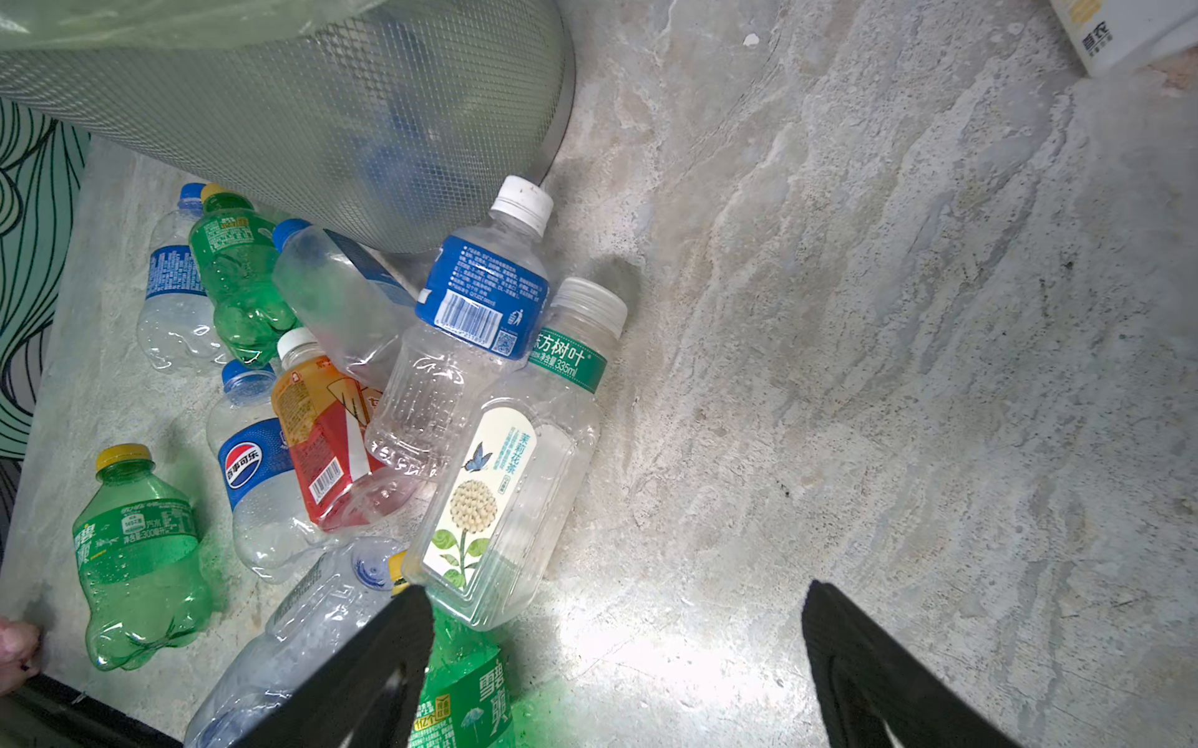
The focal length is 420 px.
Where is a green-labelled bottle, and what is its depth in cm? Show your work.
Position in the image: (143, 585)
Edges: (127, 444), (152, 654)
Apparent span = sqrt((152 - 127)**2 + (654 - 444)**2) = 211 px
Physical span ~ 15.1 cm
Distance = focal length * physical span / apparent span = 420 * 15.1 / 211 = 30.1 cm
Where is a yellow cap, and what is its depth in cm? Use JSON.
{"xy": [118, 453], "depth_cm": 32.7}
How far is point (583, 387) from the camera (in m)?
0.22
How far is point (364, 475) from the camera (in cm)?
23.2
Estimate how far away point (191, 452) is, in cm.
37.6
